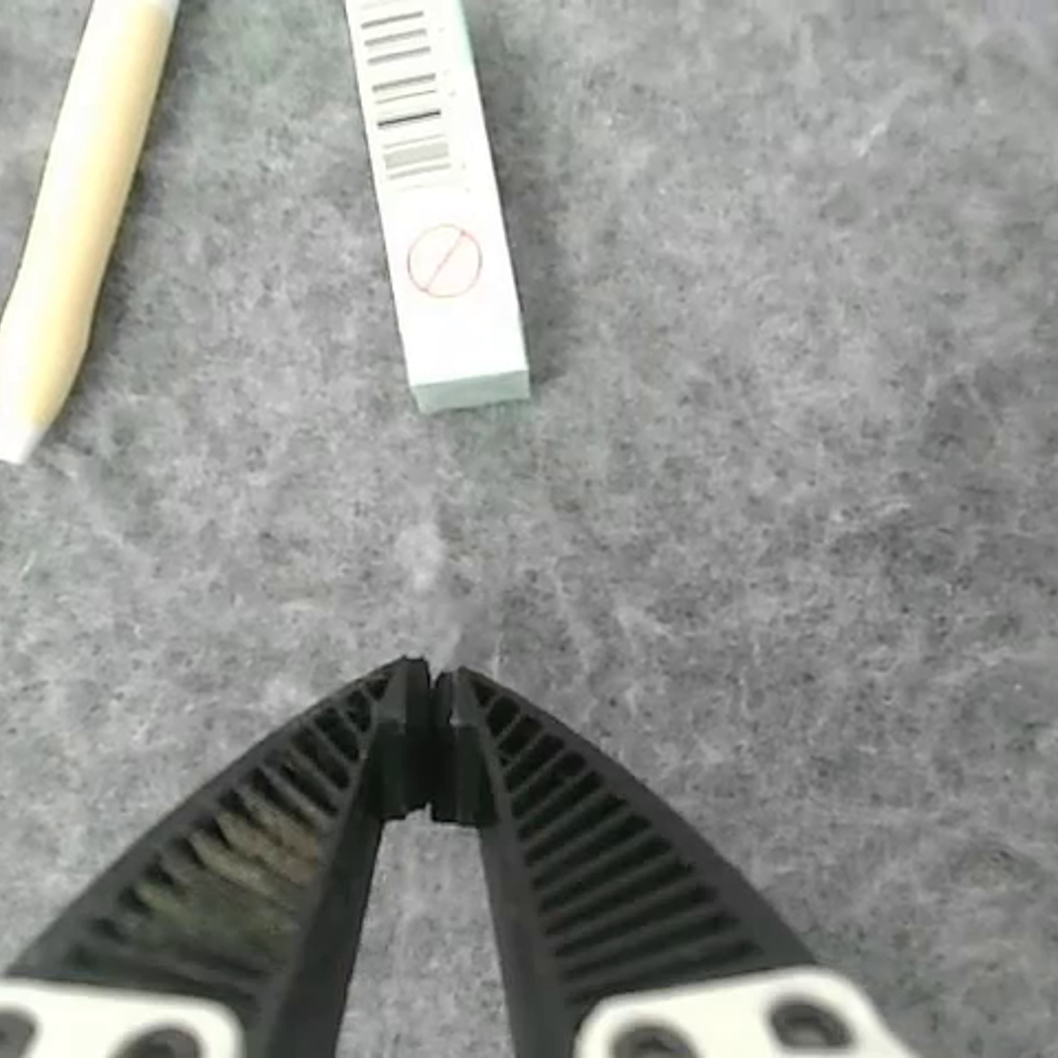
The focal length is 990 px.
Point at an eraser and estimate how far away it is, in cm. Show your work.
Pixel: (433, 210)
Endpoints: (380, 209), (497, 188)
Apparent size = sqrt((497 - 380)**2 + (209 - 188)**2) = 119 px
True size ~ 1.6 cm
Distance = focal length * true size / apparent size = 990 * 1.6 / 119 = 13.3 cm
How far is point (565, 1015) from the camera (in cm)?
7.8
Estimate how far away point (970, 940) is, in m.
0.131
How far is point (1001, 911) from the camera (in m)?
0.131
